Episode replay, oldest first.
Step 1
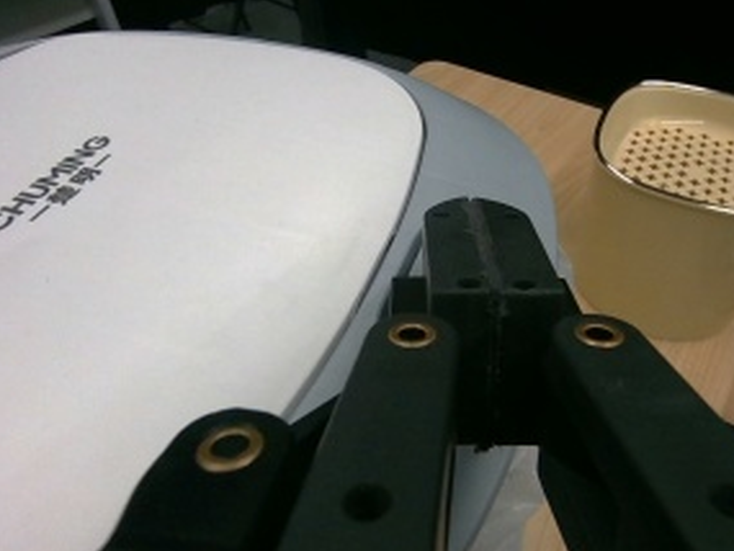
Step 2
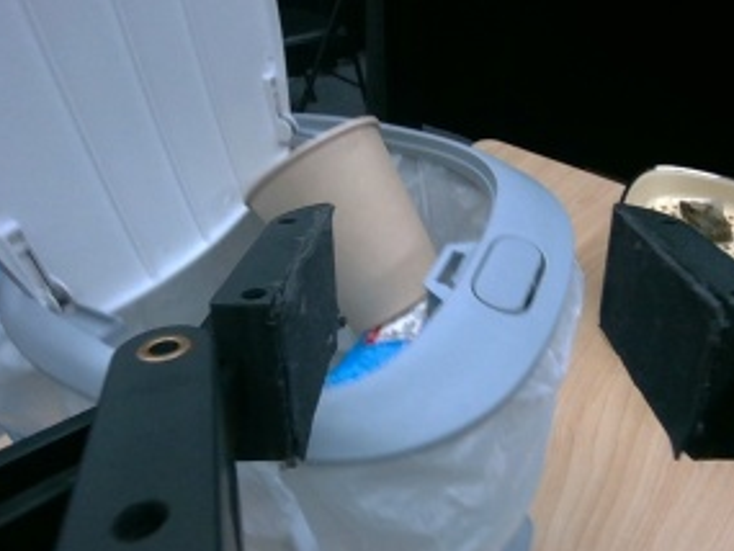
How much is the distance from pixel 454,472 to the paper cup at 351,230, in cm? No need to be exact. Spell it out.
Twelve centimetres.
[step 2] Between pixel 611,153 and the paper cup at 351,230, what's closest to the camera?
The paper cup at 351,230.
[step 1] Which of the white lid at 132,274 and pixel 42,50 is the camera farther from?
Pixel 42,50.
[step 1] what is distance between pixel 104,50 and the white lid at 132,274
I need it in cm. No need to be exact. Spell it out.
Eleven centimetres.
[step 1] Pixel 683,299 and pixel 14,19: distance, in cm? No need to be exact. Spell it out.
Two hundred centimetres.
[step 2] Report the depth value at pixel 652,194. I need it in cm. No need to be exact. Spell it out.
Forty-eight centimetres.
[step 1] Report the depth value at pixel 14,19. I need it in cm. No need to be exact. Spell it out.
One hundred seventy-three centimetres.
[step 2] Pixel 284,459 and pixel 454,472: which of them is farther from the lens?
Pixel 454,472.
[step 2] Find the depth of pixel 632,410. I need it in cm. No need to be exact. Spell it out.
Forty-four centimetres.
